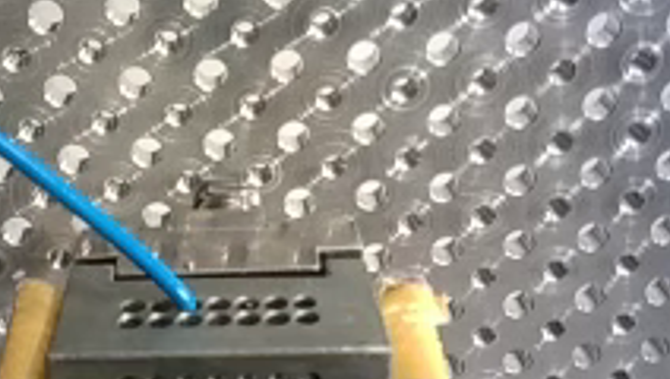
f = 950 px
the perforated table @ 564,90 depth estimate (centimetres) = 28
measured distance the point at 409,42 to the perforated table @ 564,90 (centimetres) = 5
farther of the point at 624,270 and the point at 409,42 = point at 624,270
